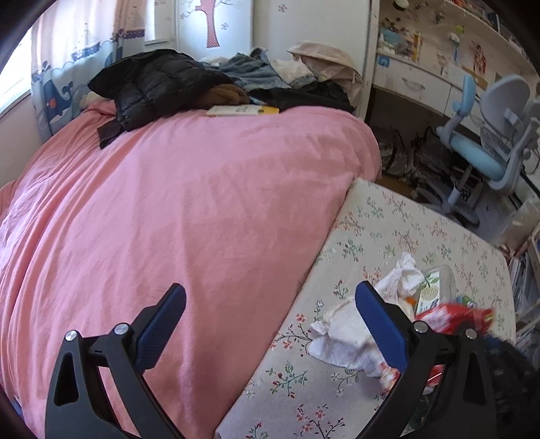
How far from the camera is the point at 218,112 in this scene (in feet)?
1.908

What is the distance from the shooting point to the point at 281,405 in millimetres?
149

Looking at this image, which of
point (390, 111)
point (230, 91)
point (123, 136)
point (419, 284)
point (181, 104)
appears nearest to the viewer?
point (419, 284)

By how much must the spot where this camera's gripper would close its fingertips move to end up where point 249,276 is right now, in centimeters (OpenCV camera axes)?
(-2.2, 1.9, 9.1)

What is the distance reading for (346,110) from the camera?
0.678 m

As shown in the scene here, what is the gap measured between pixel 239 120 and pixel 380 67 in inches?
32.70

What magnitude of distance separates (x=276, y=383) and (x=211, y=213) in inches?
8.36

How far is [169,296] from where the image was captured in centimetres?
9.2

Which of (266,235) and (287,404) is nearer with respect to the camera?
(287,404)

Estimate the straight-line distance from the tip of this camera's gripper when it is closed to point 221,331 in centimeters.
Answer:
9.9

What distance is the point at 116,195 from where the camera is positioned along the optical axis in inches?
11.19

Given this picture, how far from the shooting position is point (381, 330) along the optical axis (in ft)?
0.247

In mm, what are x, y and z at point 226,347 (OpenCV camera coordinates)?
(-43, 120, 179)

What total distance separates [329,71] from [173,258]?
94.5cm

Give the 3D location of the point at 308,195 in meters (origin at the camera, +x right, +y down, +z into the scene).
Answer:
(0.060, -0.048, 0.313)

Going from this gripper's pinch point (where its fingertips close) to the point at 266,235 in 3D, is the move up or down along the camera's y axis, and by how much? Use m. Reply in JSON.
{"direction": "up", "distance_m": 0.024}

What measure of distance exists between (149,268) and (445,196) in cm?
124.9

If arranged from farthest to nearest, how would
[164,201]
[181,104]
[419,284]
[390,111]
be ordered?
1. [390,111]
2. [181,104]
3. [164,201]
4. [419,284]

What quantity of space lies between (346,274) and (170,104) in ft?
2.240

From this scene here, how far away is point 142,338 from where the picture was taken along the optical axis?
6.0 centimetres

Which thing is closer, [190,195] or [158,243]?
[158,243]

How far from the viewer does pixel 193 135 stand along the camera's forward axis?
424mm

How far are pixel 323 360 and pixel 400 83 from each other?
1149mm

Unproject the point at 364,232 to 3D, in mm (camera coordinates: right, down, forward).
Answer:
(153, 10, 312)

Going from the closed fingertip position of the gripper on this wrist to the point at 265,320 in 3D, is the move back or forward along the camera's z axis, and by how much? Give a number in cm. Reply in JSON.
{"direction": "forward", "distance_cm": 7.8}

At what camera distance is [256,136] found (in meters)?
0.400

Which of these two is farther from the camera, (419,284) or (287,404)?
(419,284)
